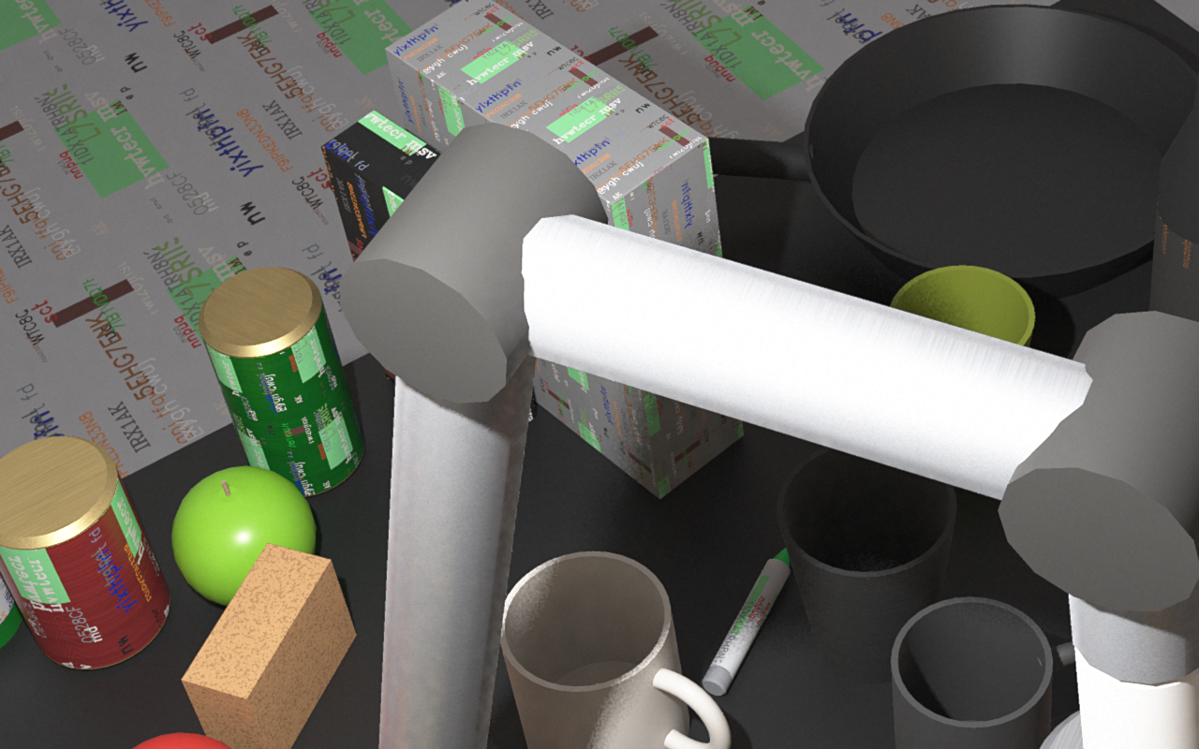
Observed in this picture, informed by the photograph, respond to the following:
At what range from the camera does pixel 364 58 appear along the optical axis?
2893 mm

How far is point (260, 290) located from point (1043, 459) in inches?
25.76

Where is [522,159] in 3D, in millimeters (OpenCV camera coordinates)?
(-23, -65, 686)

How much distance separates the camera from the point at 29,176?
2.816m

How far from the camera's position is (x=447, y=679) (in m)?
0.865

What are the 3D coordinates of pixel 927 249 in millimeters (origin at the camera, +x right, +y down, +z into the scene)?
(192, -73, 1331)

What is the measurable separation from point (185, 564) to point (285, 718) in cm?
10.3

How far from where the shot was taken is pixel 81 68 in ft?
9.685

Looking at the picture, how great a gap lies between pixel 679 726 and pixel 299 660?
0.194m

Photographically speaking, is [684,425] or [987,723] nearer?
[987,723]

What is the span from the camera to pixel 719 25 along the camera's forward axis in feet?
9.344

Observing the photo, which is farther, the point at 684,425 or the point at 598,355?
the point at 684,425

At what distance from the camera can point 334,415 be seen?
1234 mm

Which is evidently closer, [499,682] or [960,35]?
[499,682]

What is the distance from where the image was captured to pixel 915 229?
1.344 meters

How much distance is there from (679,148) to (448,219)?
437 millimetres

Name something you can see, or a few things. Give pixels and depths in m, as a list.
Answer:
- pan (992, 144): 1.385 m
- box (271, 652): 1.112 m

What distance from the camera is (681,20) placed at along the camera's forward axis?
2.865 meters
